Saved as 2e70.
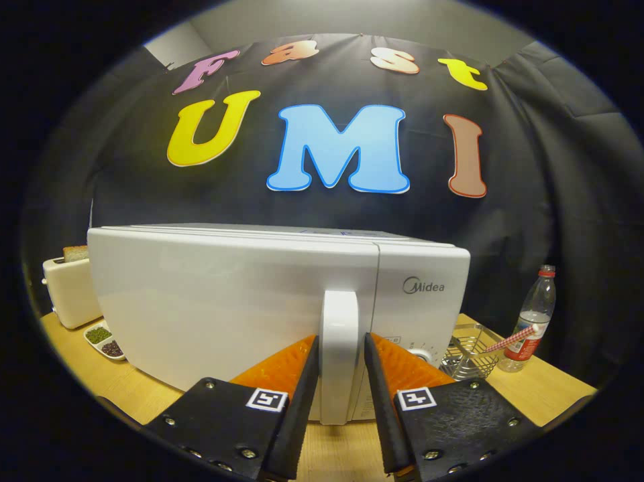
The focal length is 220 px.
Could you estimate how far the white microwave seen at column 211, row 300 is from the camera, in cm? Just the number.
13.8

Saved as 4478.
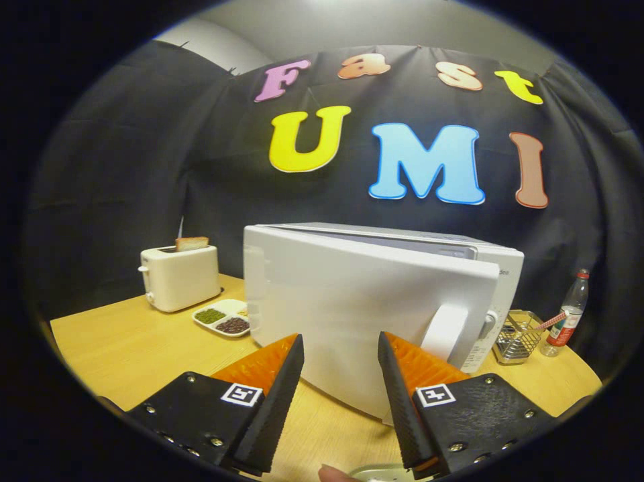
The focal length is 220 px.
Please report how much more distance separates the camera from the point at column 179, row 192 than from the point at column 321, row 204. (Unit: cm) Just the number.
17.4

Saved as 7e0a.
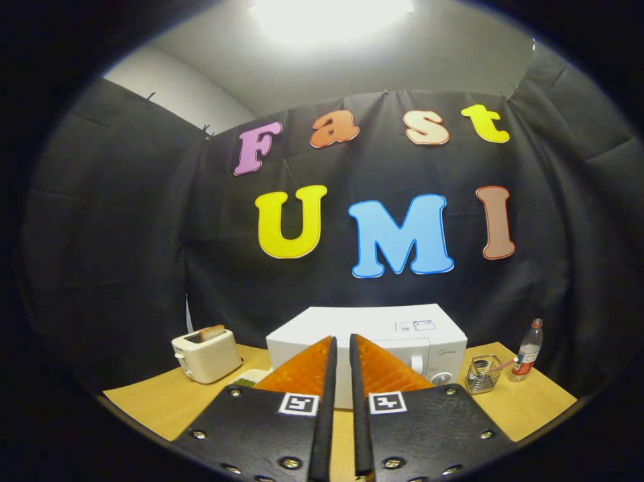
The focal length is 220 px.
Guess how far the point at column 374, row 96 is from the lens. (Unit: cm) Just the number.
81.6

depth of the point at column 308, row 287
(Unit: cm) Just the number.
77.6

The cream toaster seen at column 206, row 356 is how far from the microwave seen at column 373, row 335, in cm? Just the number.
49.4

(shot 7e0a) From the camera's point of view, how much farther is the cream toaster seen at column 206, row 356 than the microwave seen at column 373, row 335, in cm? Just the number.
10.0

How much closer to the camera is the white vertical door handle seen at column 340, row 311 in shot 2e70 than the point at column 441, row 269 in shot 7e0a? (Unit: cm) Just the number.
51.7

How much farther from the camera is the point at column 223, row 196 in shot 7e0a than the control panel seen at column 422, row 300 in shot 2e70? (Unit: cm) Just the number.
83.0

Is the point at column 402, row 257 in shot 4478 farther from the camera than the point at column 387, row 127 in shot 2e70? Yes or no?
No.

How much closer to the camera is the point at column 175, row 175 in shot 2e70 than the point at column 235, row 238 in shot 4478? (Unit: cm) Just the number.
28.5

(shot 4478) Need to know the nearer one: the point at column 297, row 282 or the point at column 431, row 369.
point at column 431, row 369

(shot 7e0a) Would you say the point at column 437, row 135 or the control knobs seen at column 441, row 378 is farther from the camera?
point at column 437, row 135

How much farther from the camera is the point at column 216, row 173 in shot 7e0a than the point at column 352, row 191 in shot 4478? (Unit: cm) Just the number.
37.3

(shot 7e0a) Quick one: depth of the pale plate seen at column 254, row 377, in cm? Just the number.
53.6

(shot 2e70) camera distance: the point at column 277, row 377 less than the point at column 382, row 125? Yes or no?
Yes.

